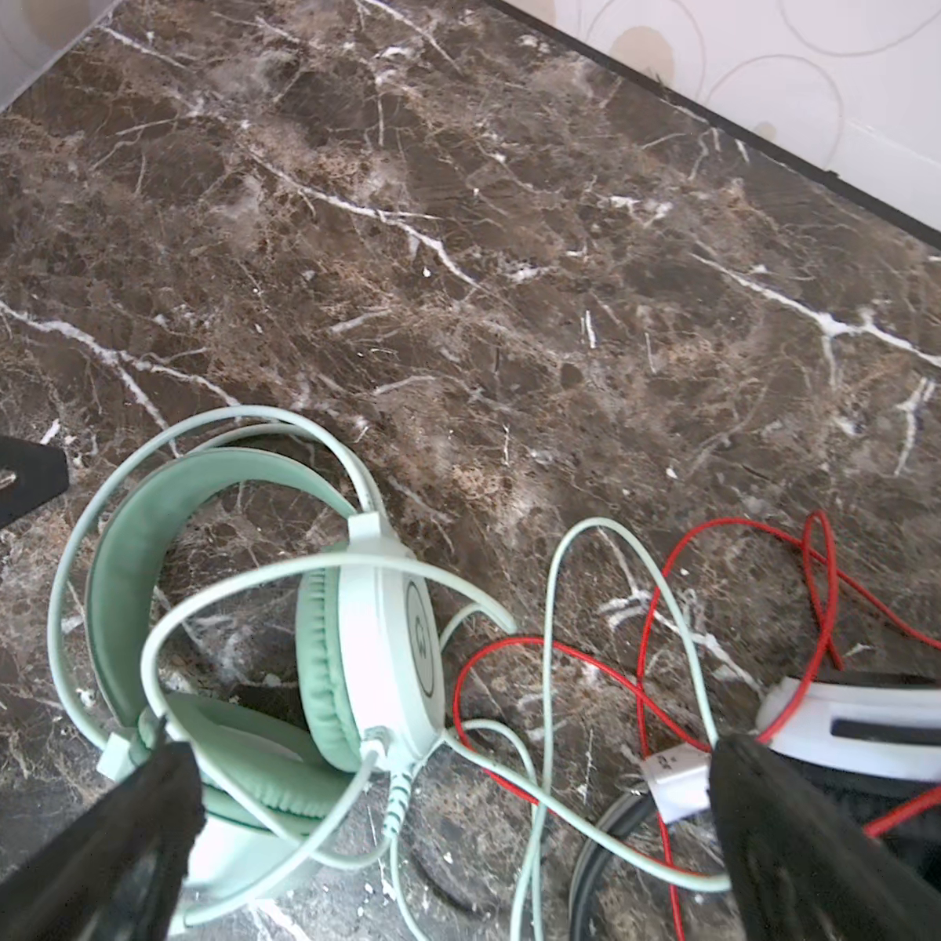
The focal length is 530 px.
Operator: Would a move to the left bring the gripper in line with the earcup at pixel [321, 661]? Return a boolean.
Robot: True
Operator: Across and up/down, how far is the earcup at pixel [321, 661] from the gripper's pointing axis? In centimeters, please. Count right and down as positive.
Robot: (-5.3, 7.5)
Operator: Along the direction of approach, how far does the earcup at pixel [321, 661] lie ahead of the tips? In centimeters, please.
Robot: 9.5
